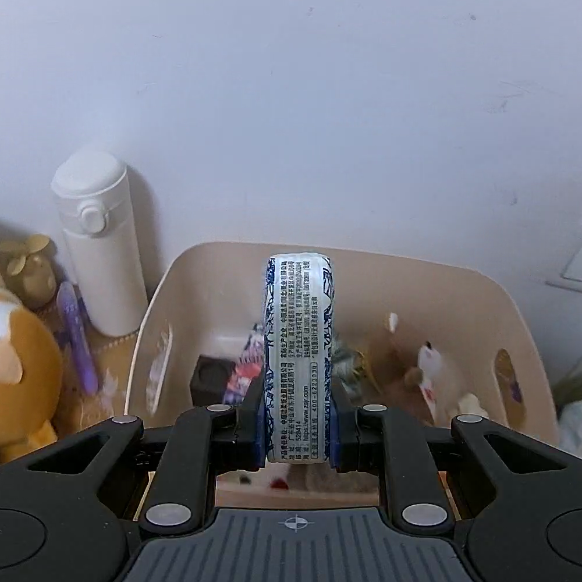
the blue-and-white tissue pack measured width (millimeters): 20
